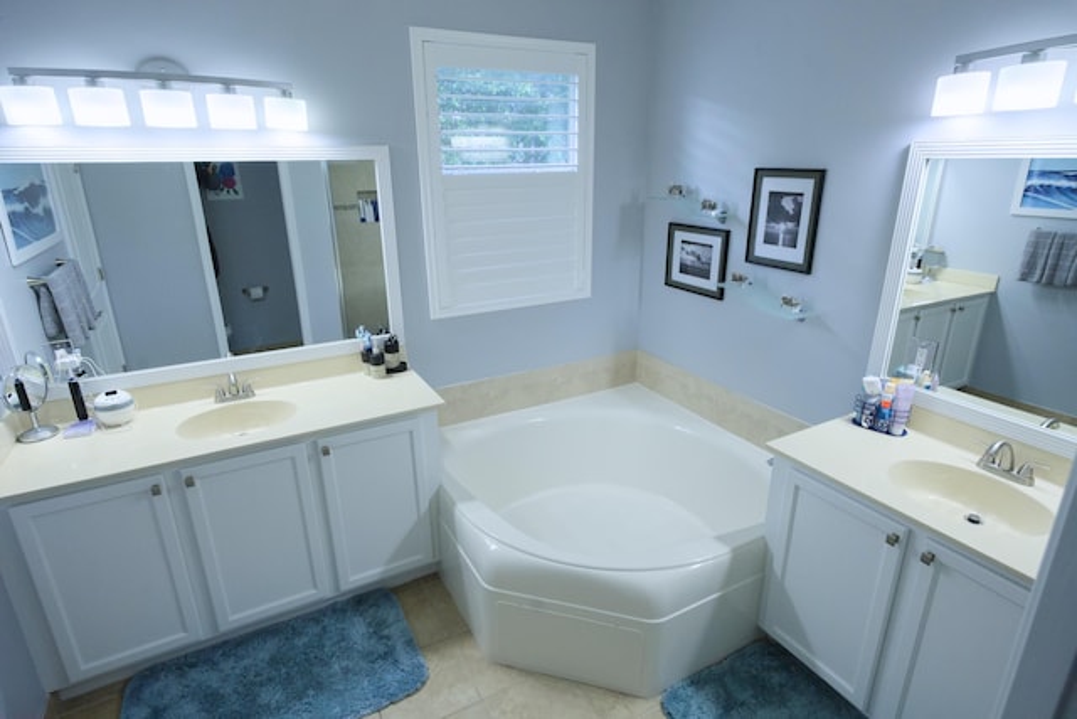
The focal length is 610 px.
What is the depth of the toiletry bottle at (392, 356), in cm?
257.4
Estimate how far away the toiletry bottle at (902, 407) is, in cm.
205.5
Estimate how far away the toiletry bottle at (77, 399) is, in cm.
211.7
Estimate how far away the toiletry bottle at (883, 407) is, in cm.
206.3
